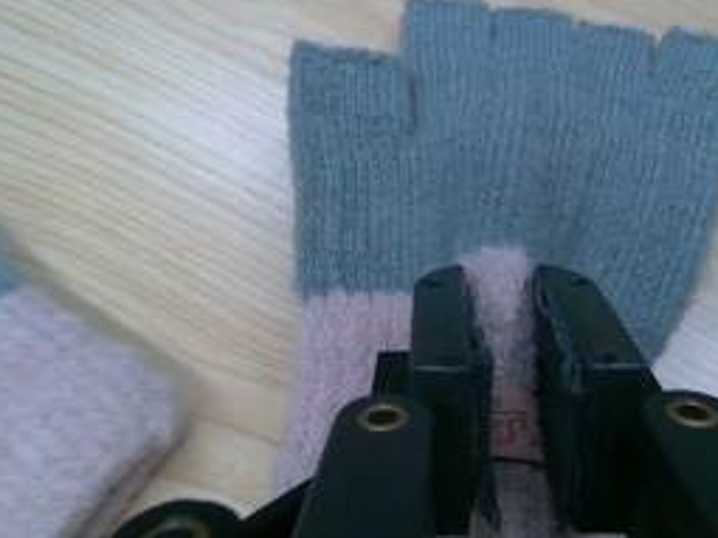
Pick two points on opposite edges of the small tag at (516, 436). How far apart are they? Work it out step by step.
Real size ≈ 1.0 cm
Endpoints: (516, 392), (516, 460)
Size in pixels = 460 - 392 = 68 px
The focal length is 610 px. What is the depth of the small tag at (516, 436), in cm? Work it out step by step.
Distance = focal length · real size / size in pixels = 610 · 1.0 / 68 = 9.0 cm
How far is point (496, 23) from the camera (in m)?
0.170
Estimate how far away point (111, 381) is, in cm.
14.0
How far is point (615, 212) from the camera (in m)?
0.145
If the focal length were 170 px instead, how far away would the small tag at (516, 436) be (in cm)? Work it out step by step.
Distance = focal length · real size / size in pixels = 170 · 1.0 / 68 = 2.5 cm
